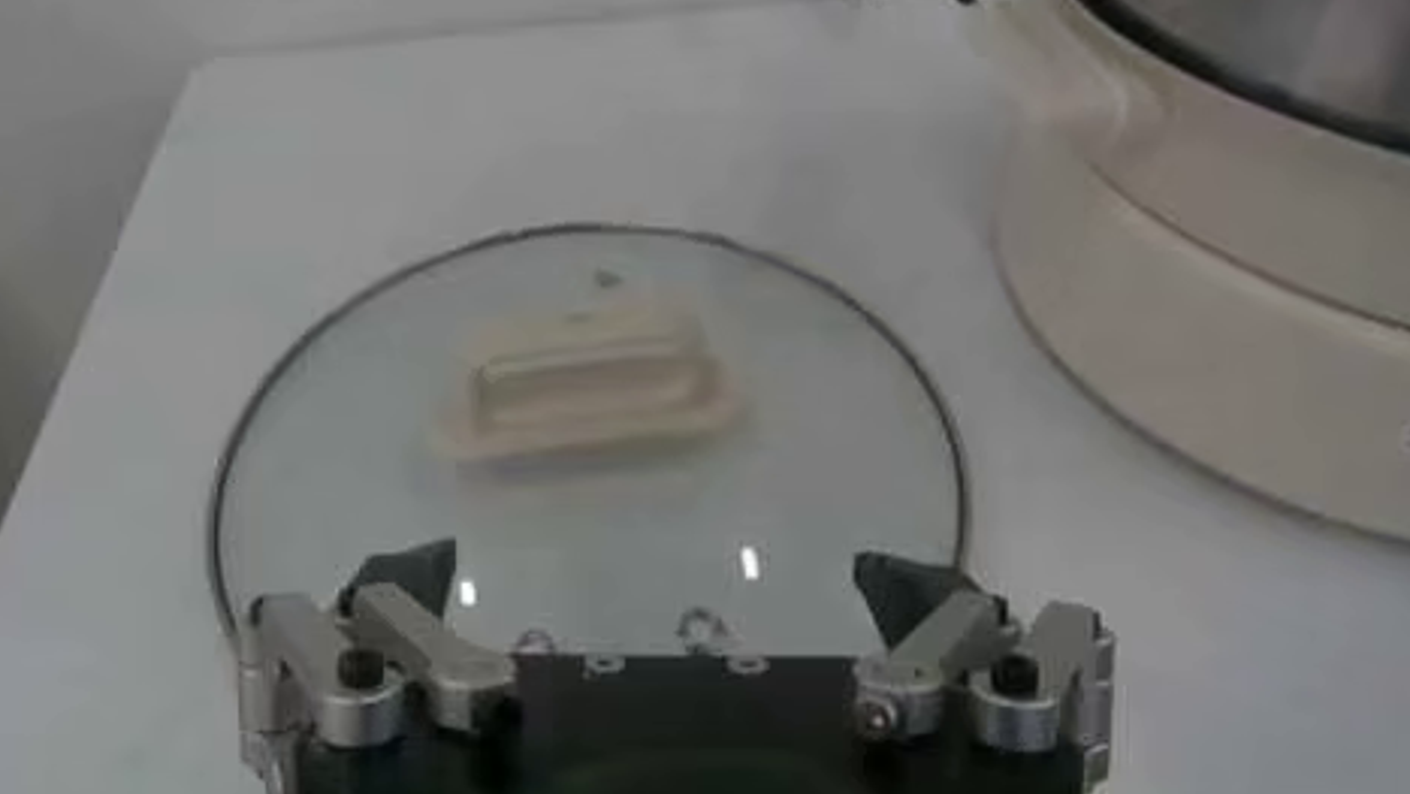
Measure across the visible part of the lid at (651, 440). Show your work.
Actual span ≈ 27.5 cm
Opposite edges: (243, 423), (958, 453)
Span in the image = √((958 − 243)² + (453 − 423)²) = 716 px
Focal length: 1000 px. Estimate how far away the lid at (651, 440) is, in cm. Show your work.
Distance = focal length × actual span ÷ span in the image = 1000 × 27.5 ÷ 716 = 38.4 cm
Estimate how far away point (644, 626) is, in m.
0.327
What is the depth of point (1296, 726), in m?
0.291
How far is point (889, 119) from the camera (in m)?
0.544
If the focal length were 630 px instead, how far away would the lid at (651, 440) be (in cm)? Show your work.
Distance = focal length × actual span ÷ span in the image = 630 × 27.5 ÷ 716 = 24.2 cm
